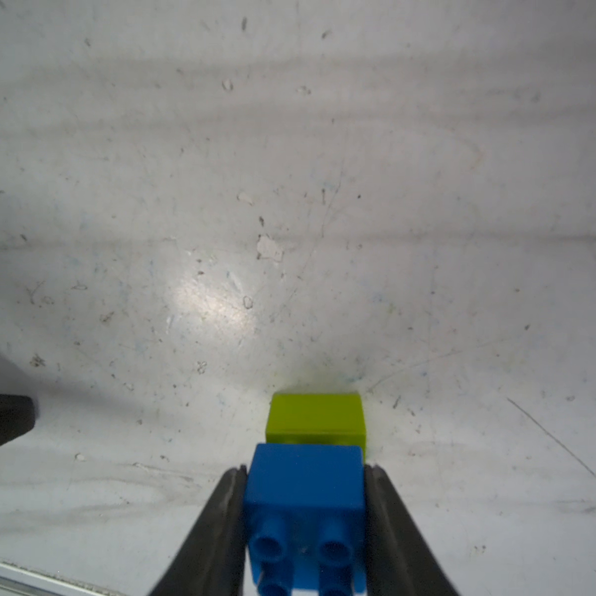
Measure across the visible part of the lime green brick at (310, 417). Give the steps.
Actual size ~ 3.1 cm
Edges: (270, 410), (365, 427)
Size in the image = sqrt((365 - 270)**2 + (427 - 410)**2) = 97 px
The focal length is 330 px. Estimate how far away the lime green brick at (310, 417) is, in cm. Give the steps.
Distance from the camera = focal length * actual size / size in the image = 330 * 3.1 / 97 = 10.5 cm
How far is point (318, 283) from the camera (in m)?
0.107
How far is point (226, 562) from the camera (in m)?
0.069
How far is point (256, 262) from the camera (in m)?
0.106
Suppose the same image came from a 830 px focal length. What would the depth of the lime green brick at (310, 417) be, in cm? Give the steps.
Distance from the camera = focal length * actual size / size in the image = 830 * 3.1 / 97 = 26.5 cm
